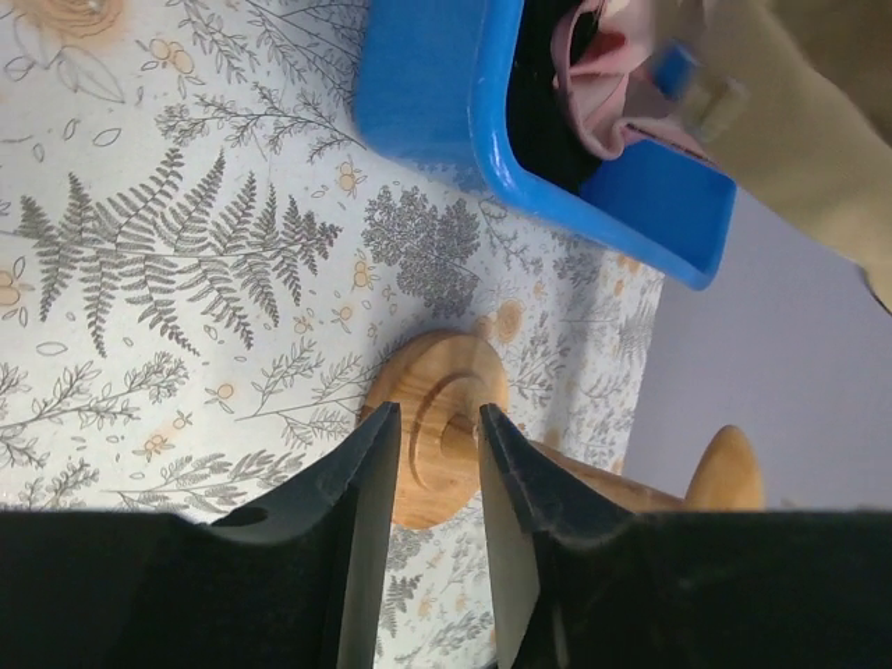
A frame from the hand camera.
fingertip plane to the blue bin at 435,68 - 18 cm.
